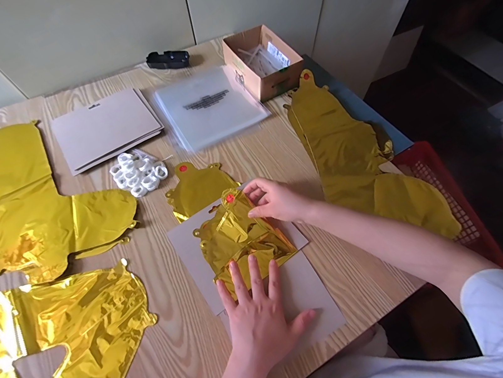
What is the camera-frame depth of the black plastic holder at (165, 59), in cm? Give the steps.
Opposite edges: (146, 60), (189, 59)
Actual span parallel to the image plane ≈ 11.6 cm
Span in the image = sqrt((189 - 146)^2 + (60 - 59)^2) = 43 px
Focal length ≈ 250 px
Distance from the camera = focal length * actual span / span in the image = 250 * 11.6 / 43 = 67.4 cm
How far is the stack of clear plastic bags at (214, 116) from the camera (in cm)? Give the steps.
Opposite edges: (180, 142), (262, 104)
Actual span parallel to the image plane ≈ 22.0 cm
Span in the image = sqrt((262 - 180)^2 + (142 - 104)^2) = 90 px
Distance from the camera = focal length * actual span / span in the image = 250 * 22.0 / 90 = 61.1 cm
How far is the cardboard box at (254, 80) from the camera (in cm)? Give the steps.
Opposite edges: (233, 34), (290, 89)
Actual span parallel to the image plane ≈ 19.7 cm
Span in the image = sqrt((290 - 233)^2 + (89 - 34)^2) = 79 px
Distance from the camera = focal length * actual span / span in the image = 250 * 19.7 / 79 = 62.3 cm
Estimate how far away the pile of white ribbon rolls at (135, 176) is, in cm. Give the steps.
Opposite edges: (117, 157), (160, 183)
Actual span parallel to the image plane ≈ 9.9 cm
Span in the image = sqrt((160 - 117)^2 + (183 - 157)^2) = 50 px
Distance from the camera = focal length * actual span / span in the image = 250 * 9.9 / 50 = 49.5 cm
